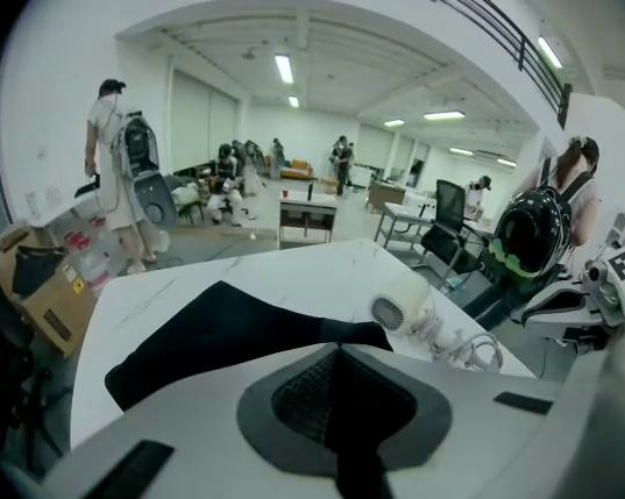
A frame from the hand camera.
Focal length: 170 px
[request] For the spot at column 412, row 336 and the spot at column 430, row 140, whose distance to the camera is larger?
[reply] the spot at column 430, row 140
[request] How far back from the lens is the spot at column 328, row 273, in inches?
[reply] 14.8 inches
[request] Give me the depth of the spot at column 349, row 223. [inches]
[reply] 131.5 inches
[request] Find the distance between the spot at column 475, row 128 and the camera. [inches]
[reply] 110.0 inches
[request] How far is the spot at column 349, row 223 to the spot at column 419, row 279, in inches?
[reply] 124.5 inches
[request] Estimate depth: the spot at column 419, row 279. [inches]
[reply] 10.8 inches
